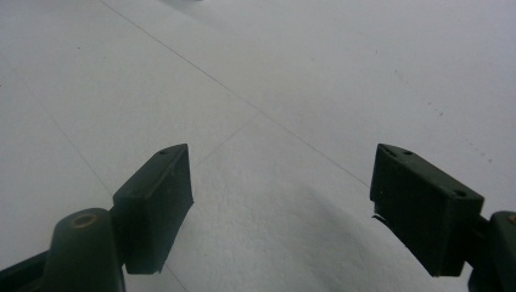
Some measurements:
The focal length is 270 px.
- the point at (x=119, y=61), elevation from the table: 0.000 m.
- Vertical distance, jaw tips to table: 0.028 m.
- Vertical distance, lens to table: 0.126 m.
